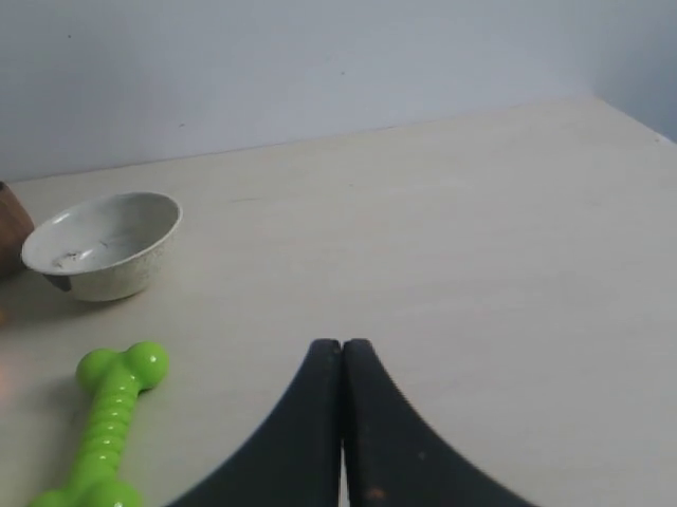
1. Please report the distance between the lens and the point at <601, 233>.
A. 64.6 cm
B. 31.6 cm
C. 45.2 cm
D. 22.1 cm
C
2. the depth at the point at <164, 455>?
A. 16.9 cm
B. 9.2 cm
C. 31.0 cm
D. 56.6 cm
C
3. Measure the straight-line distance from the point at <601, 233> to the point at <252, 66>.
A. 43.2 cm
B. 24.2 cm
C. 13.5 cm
A
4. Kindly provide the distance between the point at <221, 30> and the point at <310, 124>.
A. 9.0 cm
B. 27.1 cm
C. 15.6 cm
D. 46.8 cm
C
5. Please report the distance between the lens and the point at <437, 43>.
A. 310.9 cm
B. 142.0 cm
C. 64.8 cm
C
